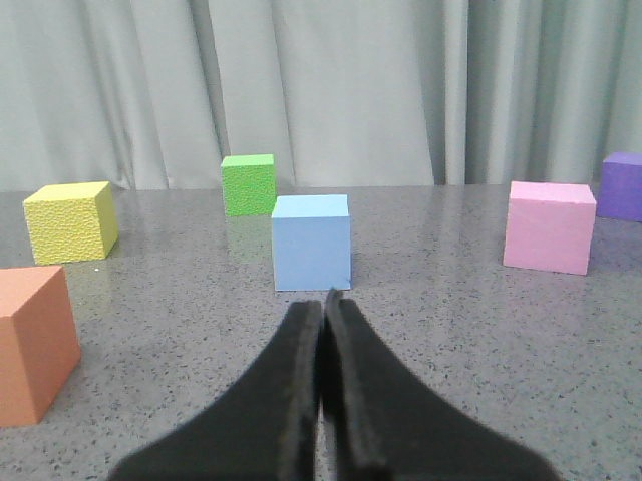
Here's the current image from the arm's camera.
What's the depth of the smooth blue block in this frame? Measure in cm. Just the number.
37.3
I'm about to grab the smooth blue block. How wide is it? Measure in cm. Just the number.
5.9
